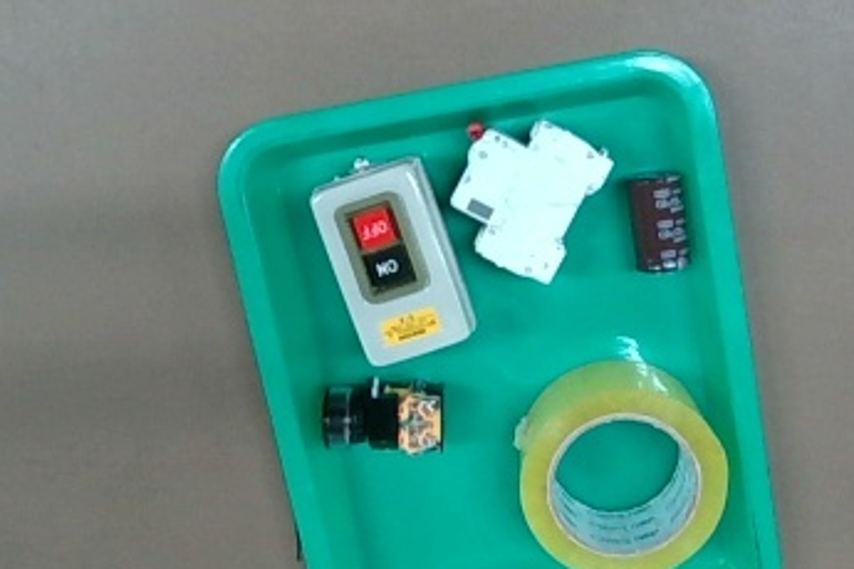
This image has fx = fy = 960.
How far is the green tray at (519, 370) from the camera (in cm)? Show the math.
Real span ≈ 26.3 cm
Edge pixels: (271, 416), (748, 328)
Span in the image = √((748 − 271)² + (416 − 328)²) = 485 px
Depth = focal length × real span ÷ span in the image = 960 × 26.3 ÷ 485 = 52.1 cm
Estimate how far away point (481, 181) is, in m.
0.496
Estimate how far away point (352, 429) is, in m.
0.528
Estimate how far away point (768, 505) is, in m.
0.537
